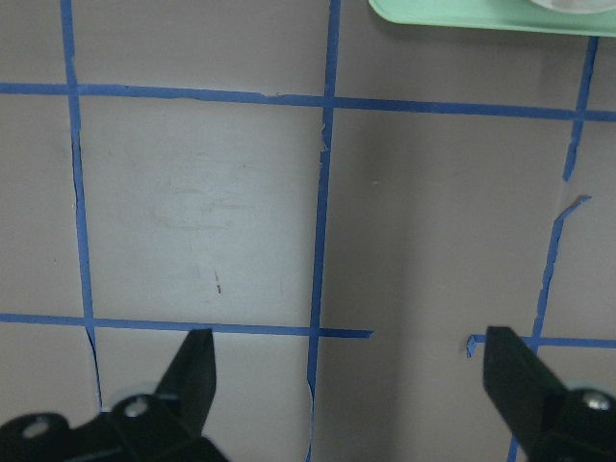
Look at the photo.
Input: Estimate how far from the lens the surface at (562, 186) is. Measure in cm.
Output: about 44 cm
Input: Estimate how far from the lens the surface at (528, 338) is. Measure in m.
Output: about 0.48 m
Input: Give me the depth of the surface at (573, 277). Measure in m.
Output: about 0.47 m
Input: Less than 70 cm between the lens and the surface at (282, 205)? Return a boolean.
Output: true
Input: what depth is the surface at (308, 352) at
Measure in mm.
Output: about 484 mm
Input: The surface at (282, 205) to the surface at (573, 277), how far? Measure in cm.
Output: about 31 cm
